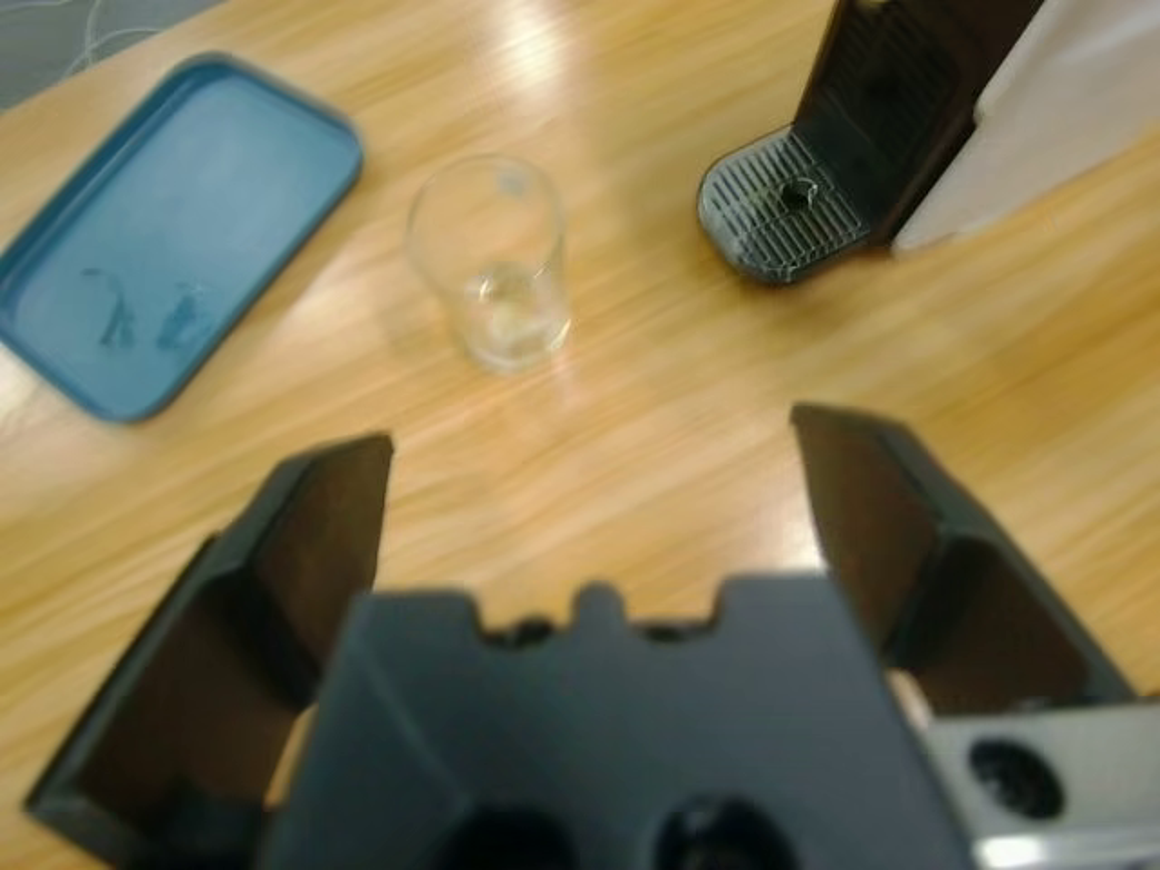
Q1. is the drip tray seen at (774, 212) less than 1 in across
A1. Nope.

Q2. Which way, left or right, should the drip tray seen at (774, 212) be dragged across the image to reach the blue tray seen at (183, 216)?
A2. left

